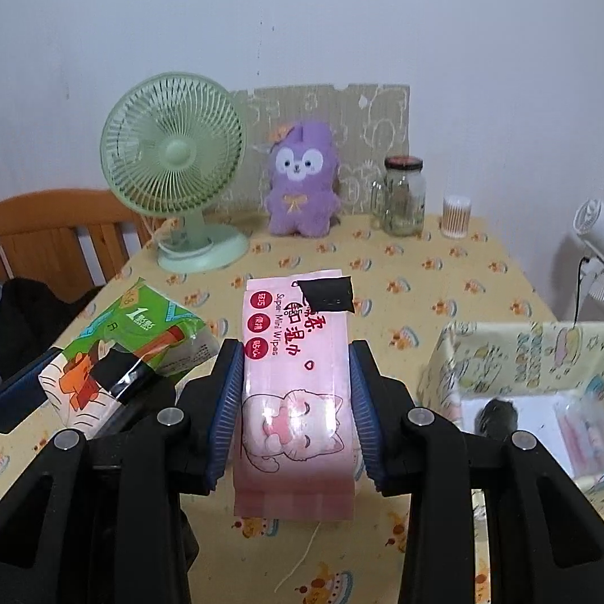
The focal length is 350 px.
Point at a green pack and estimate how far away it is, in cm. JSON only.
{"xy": [127, 355], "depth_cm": 11.9}
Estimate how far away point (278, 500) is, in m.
0.093
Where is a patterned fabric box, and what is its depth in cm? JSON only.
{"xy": [547, 355], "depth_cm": 24.8}
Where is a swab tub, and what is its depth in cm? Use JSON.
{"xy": [456, 215], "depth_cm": 60.6}
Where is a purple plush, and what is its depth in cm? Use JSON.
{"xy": [300, 190], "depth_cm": 63.7}
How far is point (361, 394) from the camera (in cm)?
9.4
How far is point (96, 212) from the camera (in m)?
0.785
